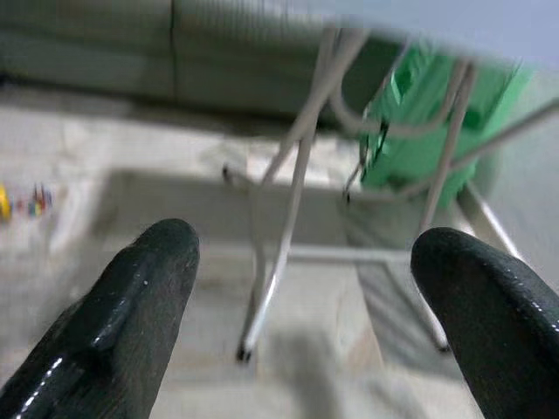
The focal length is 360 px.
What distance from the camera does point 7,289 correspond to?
75.8 centimetres

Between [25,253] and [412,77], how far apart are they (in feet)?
3.56

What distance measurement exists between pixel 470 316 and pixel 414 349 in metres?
0.88

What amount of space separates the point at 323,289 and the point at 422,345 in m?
0.27

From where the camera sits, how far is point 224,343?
768 mm

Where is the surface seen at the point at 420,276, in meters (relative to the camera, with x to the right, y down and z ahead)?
(0.037, 0.019, 0.098)

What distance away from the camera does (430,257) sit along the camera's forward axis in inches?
3.71

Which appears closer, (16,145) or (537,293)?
(537,293)

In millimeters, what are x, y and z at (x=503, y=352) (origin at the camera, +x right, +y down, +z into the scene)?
(40, 27, 66)

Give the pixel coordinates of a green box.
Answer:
(437, 131)

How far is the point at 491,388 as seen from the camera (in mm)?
69

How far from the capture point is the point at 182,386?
27.62 inches

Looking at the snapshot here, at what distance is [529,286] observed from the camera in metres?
0.07

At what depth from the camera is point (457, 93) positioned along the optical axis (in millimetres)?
734

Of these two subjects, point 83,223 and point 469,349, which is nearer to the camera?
point 469,349

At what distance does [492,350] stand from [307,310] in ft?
2.68

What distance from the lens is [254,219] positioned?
39.05 inches

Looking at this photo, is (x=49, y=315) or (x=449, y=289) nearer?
(x=449, y=289)
